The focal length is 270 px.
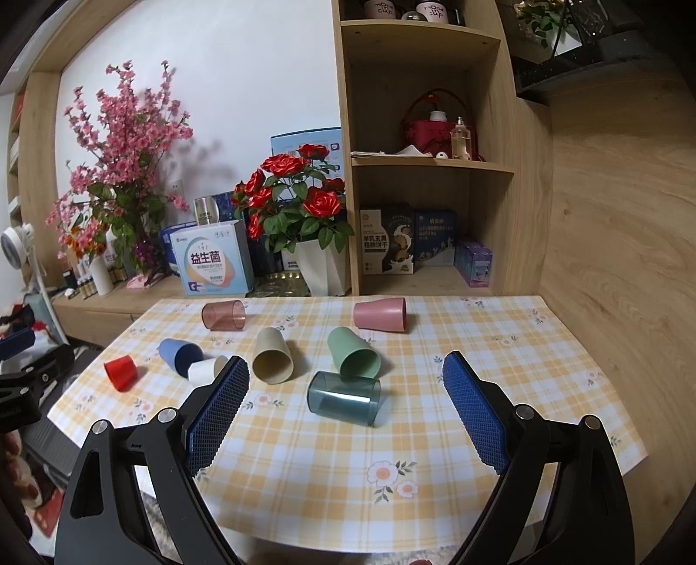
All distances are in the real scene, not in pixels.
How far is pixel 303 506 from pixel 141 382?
0.423 metres

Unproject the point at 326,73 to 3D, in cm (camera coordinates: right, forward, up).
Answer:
(-6.0, 74.4, 78.4)

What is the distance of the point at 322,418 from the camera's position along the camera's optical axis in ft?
1.212

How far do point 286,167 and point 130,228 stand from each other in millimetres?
918

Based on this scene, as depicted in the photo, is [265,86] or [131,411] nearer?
[131,411]

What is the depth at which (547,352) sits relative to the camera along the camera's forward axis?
430 mm

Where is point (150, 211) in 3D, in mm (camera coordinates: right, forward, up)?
(-873, 950, 352)

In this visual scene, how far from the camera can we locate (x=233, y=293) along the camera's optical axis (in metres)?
0.850

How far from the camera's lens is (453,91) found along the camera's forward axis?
2.260 feet

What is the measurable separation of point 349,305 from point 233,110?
89.2cm

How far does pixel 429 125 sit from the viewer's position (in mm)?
666

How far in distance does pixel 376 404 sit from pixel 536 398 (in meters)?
0.279

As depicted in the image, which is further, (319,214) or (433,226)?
(433,226)

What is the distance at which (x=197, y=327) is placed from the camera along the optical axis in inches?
24.36

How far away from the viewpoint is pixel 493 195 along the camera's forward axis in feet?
2.171

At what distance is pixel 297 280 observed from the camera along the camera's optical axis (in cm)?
90.8

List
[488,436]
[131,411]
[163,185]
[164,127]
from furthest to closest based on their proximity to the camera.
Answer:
[163,185] → [164,127] → [131,411] → [488,436]
